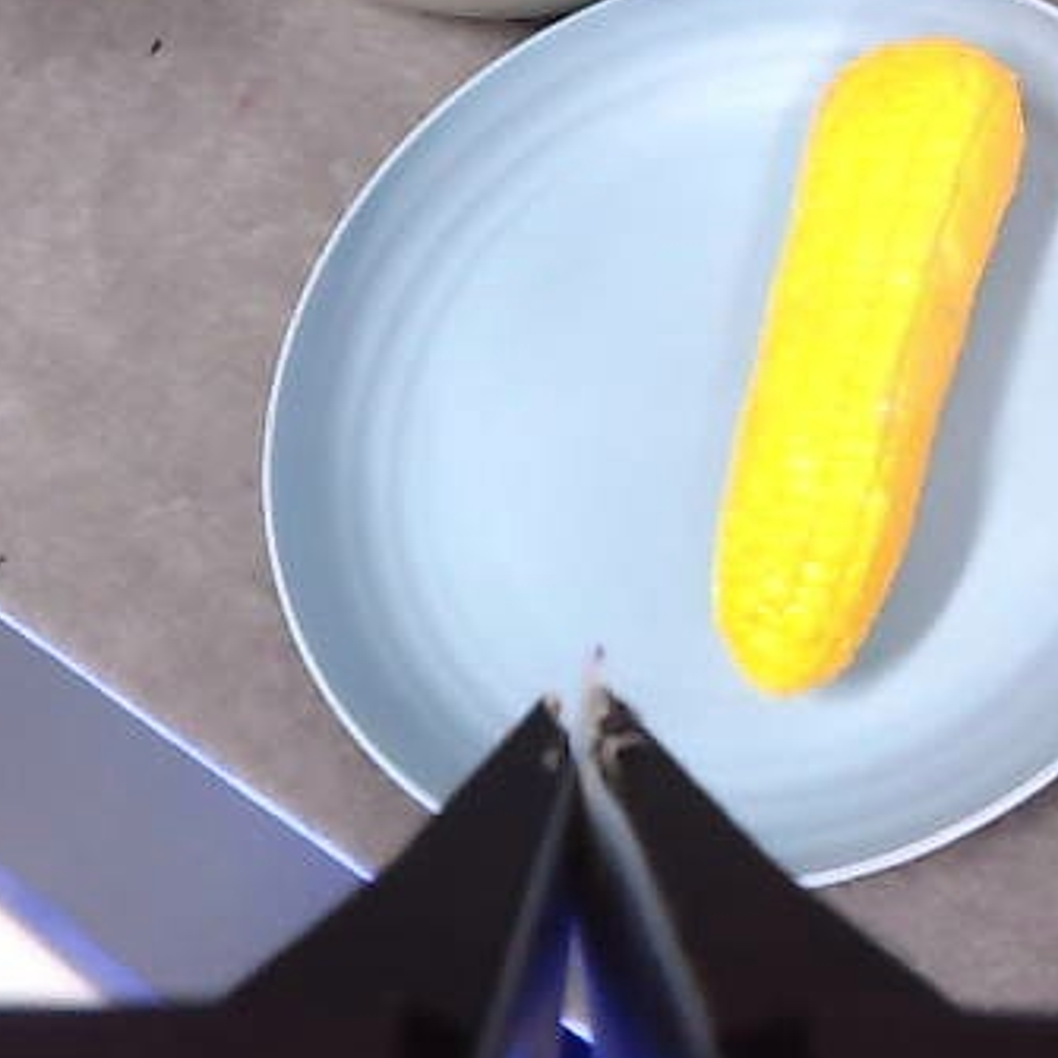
[request] Versus the corn, is the plate at 465,431 further right or further left in the image?
[reply] left
[request] if the fingers only open to 2cm, is the corn narrow enough for them?
[reply] no
